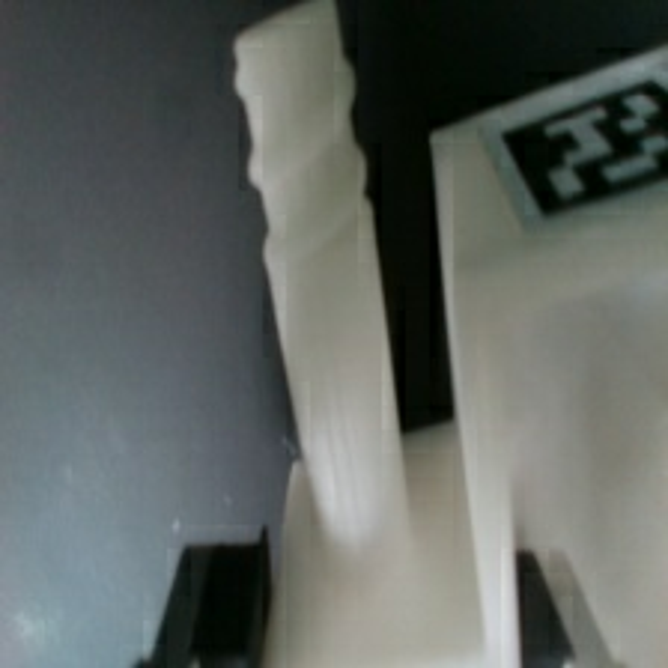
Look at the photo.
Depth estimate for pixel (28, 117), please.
About 3.2 inches from the camera.
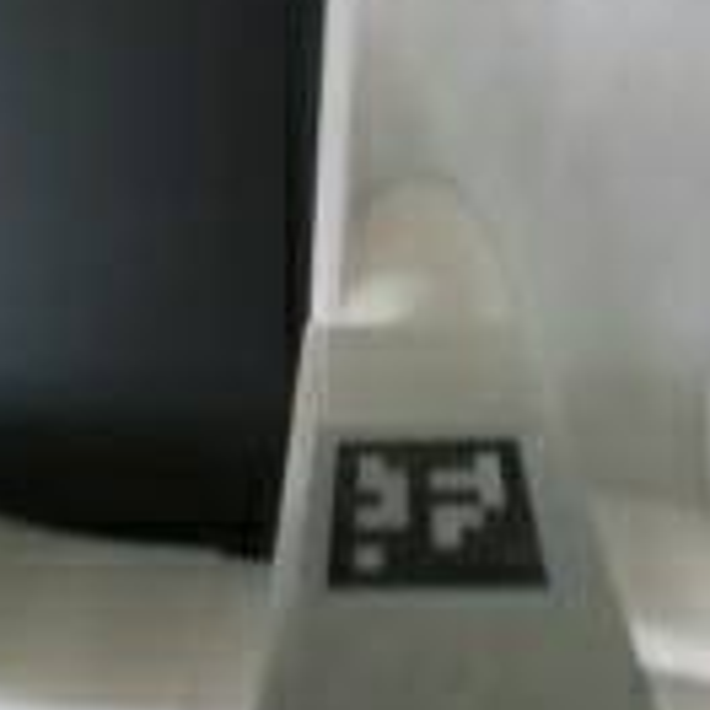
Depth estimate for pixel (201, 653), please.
About 6.1 inches from the camera.
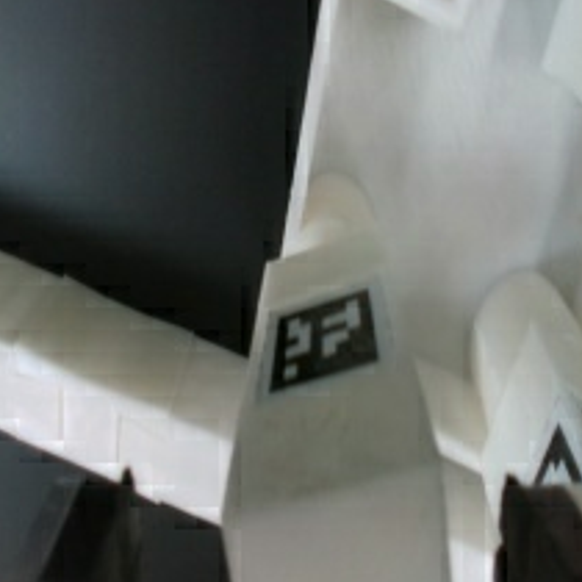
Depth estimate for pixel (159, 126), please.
About 5.9 inches from the camera.
